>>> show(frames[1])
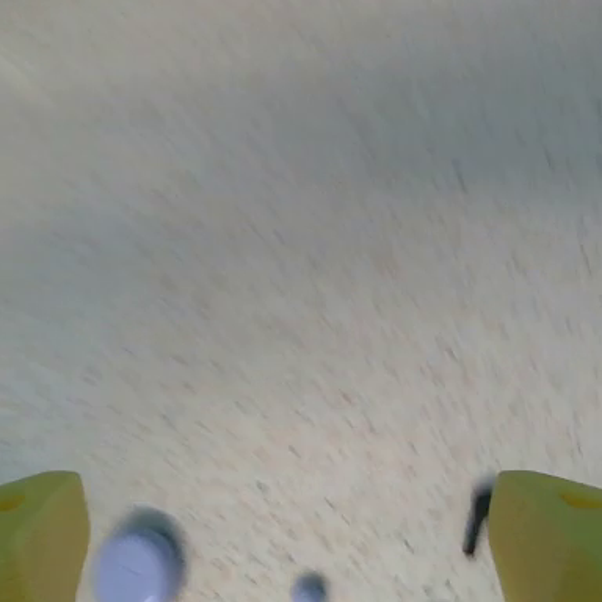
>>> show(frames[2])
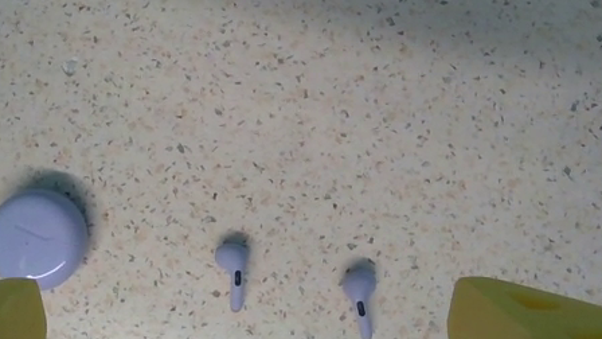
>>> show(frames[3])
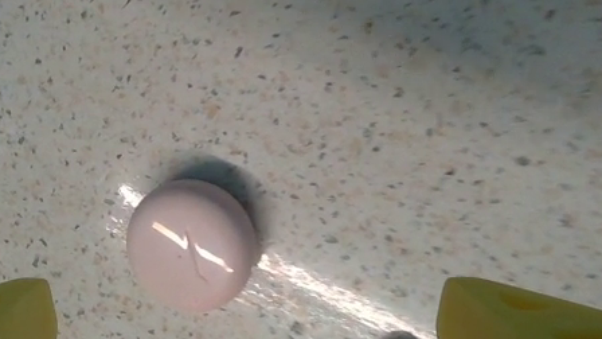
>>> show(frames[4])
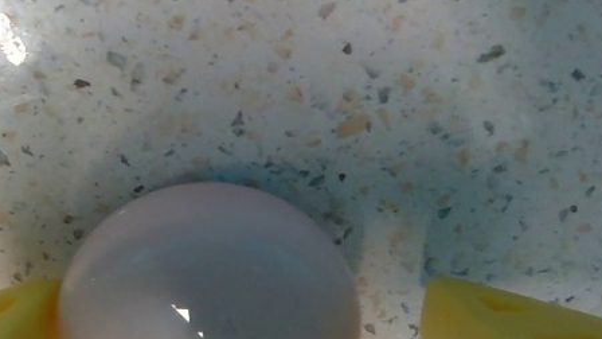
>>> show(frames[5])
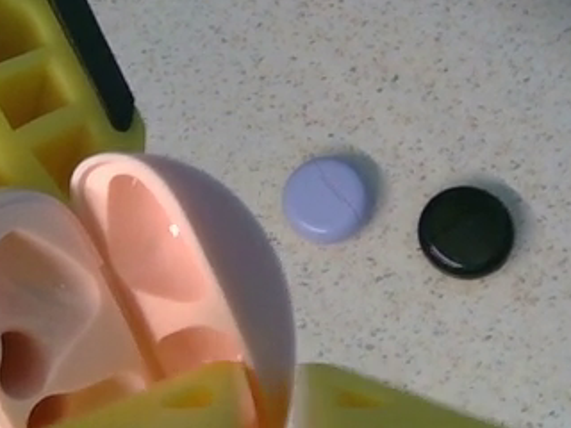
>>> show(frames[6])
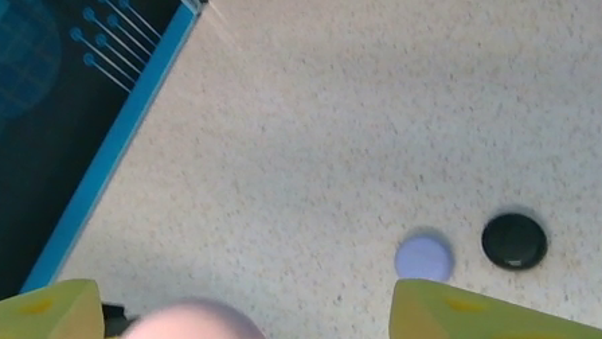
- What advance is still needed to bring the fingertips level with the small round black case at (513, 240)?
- 27.1 centimeters
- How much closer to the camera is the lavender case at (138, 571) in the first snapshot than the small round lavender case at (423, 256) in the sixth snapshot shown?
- 13.8 centimeters
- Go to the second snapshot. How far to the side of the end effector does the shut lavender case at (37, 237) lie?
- 9.8 centimeters left
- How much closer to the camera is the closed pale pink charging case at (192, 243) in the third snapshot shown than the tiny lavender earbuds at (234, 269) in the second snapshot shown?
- 6.0 centimeters
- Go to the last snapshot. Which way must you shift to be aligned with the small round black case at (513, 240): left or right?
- Right
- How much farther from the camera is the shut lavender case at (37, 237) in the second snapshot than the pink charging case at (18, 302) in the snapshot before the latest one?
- 16.4 centimeters
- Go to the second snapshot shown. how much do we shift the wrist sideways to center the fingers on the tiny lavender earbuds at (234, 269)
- 0.3 centimeters left
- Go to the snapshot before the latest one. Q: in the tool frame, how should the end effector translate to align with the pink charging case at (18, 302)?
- 3.2 centimeters left, then 1.5 centimeters up
